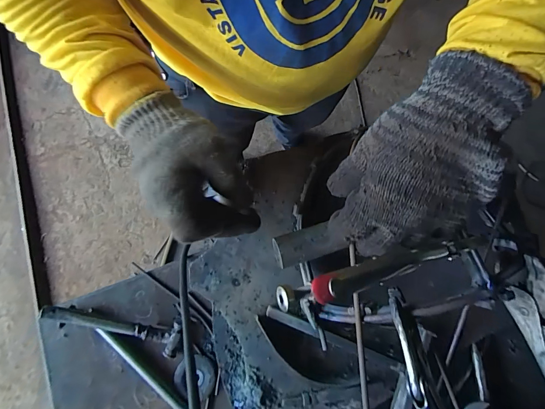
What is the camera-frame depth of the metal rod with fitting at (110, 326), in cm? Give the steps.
Opposite edges: (39, 317), (181, 333)
Actual size parallel to the image plane ≈ 25.7 cm
Apparent size = √((181 − 39)² + (333 − 317)²) = 143 px
Focal length ≈ 310 px
Depth = focal length × actual size ÷ apparent size = 310 × 25.7 ÷ 143 = 55.7 cm
